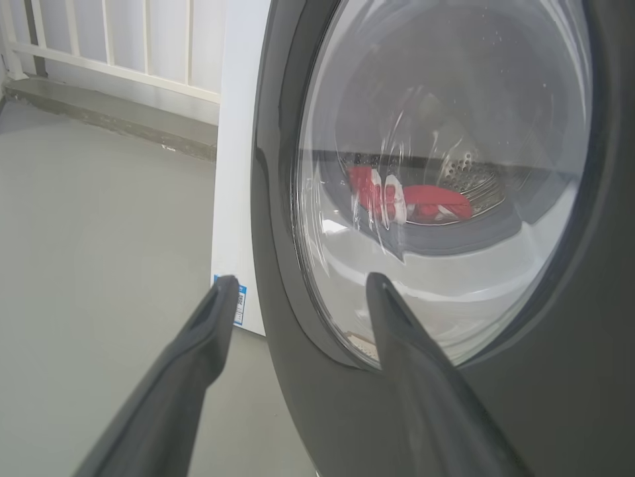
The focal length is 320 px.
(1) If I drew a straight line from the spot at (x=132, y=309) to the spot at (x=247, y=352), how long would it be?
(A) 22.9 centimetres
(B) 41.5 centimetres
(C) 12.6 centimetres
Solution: A
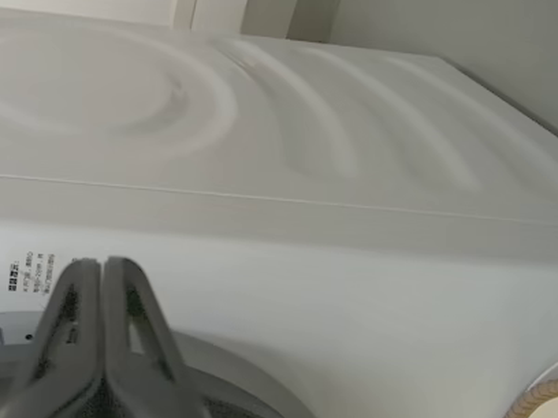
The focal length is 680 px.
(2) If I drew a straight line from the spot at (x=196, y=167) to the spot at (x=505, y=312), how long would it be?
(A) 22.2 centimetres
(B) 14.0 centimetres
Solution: A
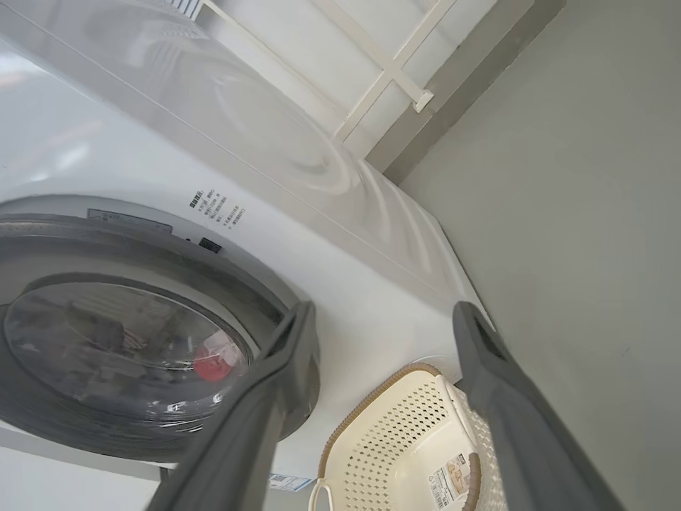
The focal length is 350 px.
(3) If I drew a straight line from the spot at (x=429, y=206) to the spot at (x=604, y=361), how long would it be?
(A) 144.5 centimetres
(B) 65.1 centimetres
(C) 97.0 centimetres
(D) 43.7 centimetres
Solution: B
